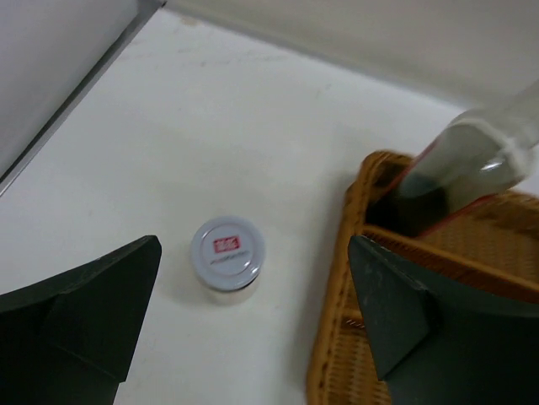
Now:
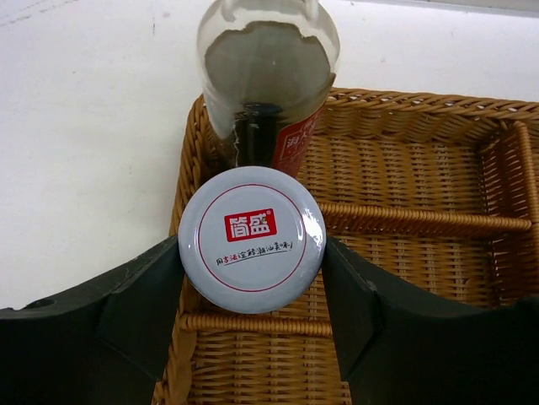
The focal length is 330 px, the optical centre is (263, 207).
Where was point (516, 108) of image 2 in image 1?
out of view
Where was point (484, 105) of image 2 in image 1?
out of view
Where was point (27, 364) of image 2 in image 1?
on the gripper
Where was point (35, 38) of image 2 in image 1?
[231, 78]
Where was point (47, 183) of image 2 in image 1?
[225, 184]
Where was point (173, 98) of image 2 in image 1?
[328, 147]
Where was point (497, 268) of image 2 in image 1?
out of view
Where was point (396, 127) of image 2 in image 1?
[501, 214]
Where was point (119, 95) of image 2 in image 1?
[287, 135]
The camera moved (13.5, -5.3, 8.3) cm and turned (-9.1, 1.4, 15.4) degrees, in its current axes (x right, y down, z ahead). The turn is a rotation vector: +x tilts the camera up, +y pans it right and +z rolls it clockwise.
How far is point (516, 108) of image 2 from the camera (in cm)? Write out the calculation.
In image 1: out of view, so can't triangulate
Estimated depth ≈ 27.2 cm
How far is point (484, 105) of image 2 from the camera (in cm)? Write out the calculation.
In image 1: out of view, so can't triangulate
Estimated depth ≈ 27.3 cm
